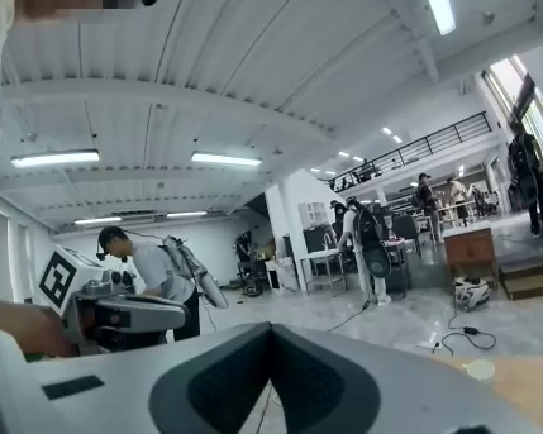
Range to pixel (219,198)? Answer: ~5.21 m
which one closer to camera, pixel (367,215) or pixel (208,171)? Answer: Pixel (367,215)
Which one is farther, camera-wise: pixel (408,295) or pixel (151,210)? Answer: Pixel (151,210)
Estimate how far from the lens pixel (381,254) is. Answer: ~2.34 m
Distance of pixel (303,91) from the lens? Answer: ~2.22 m
